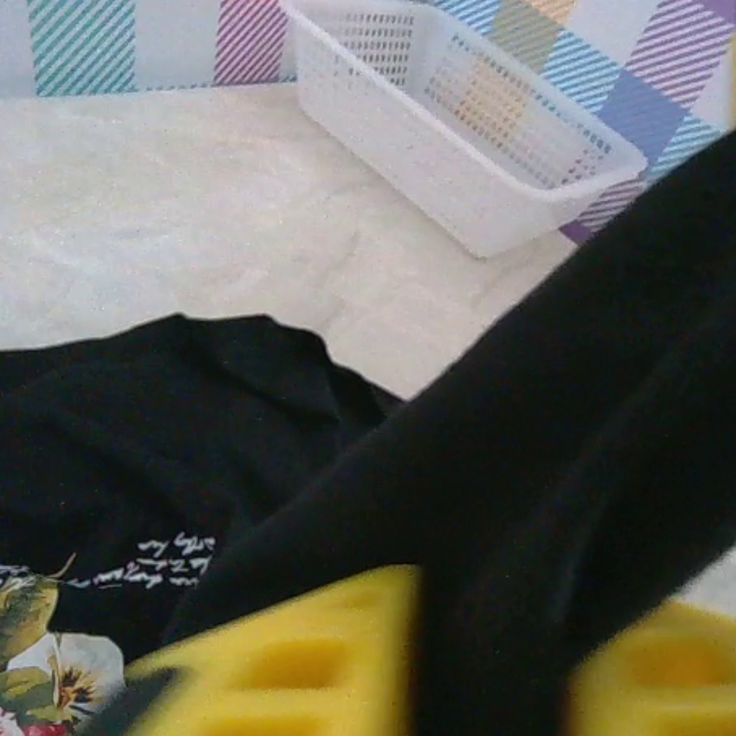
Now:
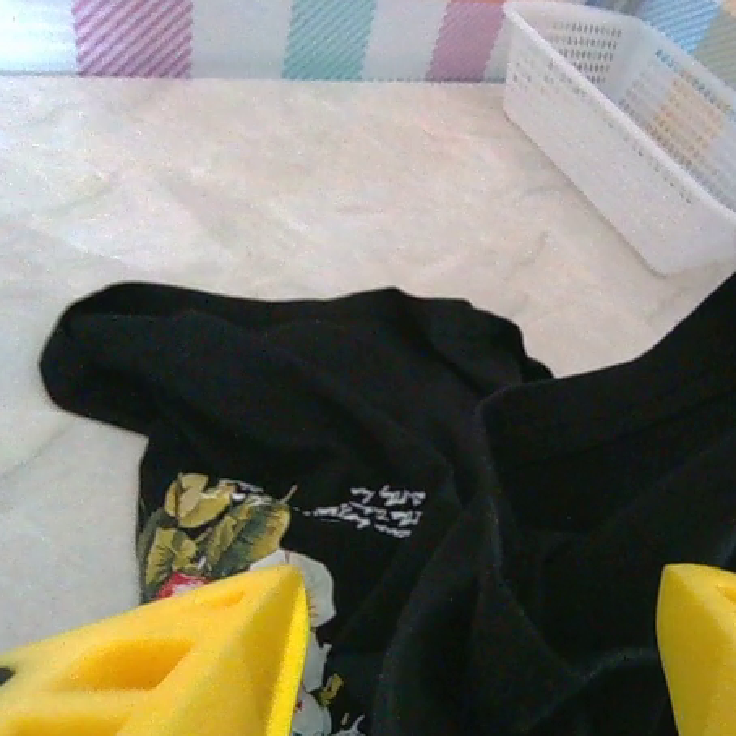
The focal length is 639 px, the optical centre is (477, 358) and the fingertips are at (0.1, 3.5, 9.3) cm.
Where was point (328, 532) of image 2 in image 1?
[111, 600]
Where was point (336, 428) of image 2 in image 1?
[110, 482]
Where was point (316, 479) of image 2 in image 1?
[93, 542]
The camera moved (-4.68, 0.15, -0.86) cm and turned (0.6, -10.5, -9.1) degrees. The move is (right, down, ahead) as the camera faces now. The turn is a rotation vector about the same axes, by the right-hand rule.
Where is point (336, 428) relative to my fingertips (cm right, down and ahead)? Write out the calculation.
Same point in image 1: (110, 482)
Lens distortion: small
Without the rotation = (110, 482) rotated by (-0.6, 10.5, 9.1) degrees = (238, 432)
Parallax in x = 238 - 336 = -98 px
Pixels from centre = 238 - 477 = -239 px
Depth = (focal length · move right - pixels from centre · move ahead) / parallax = (639 · (-4.68) - (-239) · (-0.86)) / (-98) = (-2990.52 - 205.54) / (-98) = -3196.06 / (-98) = 32.6 cm
Right of the camera = (x - centre x) · depth / focal length = (336 - 477) · 32.6 / 639 = -7.2 cm
Down from the camera = (y - centre y) · depth / focal length = (428 - 358) · 32.6 / 639 = 3.6 cm
From the fingertips = (right, down, depth) - fingertips = (-7.2, 3.6, 32.6) - (0.1, 3.5, 9.3) = (-7.3, 0.1, 23.3) cm
Would the fingertips close on that exact spot? no
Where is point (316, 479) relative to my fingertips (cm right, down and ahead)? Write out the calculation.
Same point in image 1: (93, 542)
Lens distortion: small
Without the rotation = (93, 542) rotated by (-0.6, 10.5, 9.1) degrees = (215, 484)
Parallax in x = 215 - 316 = -101 px
Pixels from centre = 215 - 477 = -262 px
Depth = (focal length · move right - pixels from centre · move ahead) / parallax = (639 · (-4.68) - (-262) · (-0.86)) / (-101) = (-2990.52 - 225.32) / (-101) = -3215.84 / (-101) = 31.8 cm
Right of the camera = (x - centre x) · depth / focal length = (316 - 477) · 31.8 / 639 = -8.0 cm
Down from the camera = (y - centre y) · depth / focal length = (479 - 358) · 31.8 / 639 = 6.0 cm
From the fingertips = (right, down, depth) - fingertips = (-8.0, 6.0, 31.8) - (0.1, 3.5, 9.3) = (-8.1, 2.5, 22.5) cm
Would the fingertips close on that exact spot? no
